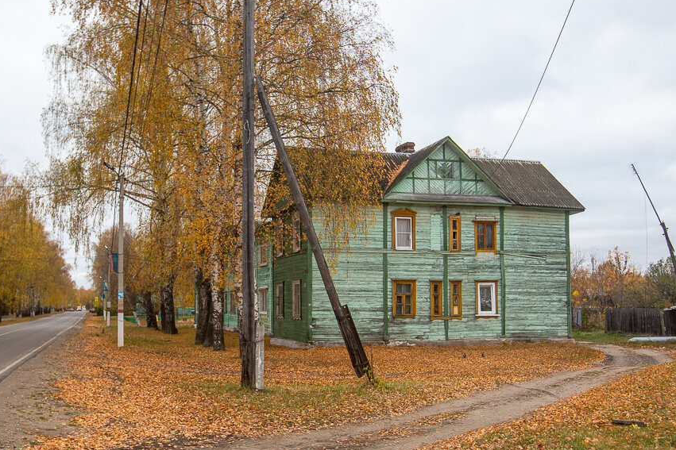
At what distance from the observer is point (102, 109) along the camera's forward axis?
76.2ft

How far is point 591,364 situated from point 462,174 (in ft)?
38.1

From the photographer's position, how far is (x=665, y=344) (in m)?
28.8

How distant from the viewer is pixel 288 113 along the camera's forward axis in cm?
1756

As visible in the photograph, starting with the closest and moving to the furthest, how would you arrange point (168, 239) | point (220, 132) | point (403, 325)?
1. point (220, 132)
2. point (168, 239)
3. point (403, 325)

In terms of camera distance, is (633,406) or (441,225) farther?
(441,225)

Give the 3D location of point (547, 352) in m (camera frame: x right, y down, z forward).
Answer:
(8.65, 5.30, 25.69)

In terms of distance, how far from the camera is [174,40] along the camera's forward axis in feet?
56.3

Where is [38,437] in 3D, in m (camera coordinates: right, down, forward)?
(-4.32, 3.07, 8.50)

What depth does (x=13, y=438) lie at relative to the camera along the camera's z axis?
8.36 metres

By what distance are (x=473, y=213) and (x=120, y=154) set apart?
16565mm

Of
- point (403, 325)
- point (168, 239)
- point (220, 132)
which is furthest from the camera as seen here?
point (403, 325)

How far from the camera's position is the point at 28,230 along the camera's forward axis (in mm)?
46614

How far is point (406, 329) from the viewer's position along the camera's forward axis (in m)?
28.3

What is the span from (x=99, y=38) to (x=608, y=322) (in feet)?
107

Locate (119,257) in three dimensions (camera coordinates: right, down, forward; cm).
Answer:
(-900, 134, 2467)

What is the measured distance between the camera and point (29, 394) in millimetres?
12086

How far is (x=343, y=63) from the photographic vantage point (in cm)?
1680

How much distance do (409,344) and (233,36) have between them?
54.5 feet

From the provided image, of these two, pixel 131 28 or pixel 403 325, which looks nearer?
pixel 131 28

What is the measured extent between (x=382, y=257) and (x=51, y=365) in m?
15.3

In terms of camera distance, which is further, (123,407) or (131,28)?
(131,28)

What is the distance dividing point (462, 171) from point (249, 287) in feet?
64.3
